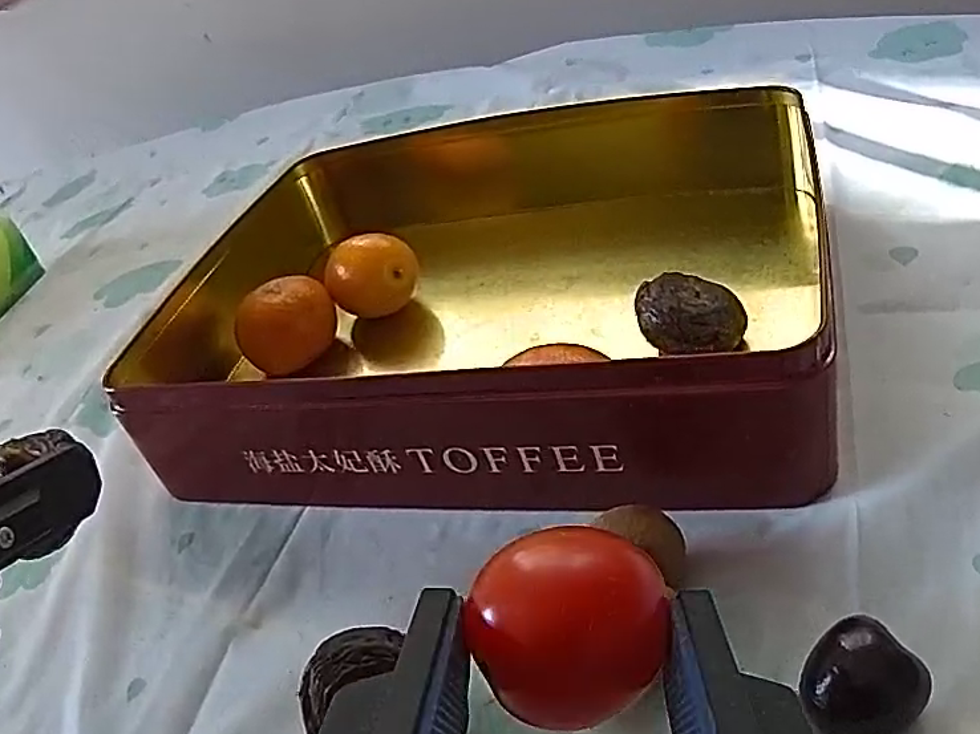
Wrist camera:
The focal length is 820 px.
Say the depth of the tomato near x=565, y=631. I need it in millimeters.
109 mm.

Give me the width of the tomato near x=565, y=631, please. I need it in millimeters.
29 mm.

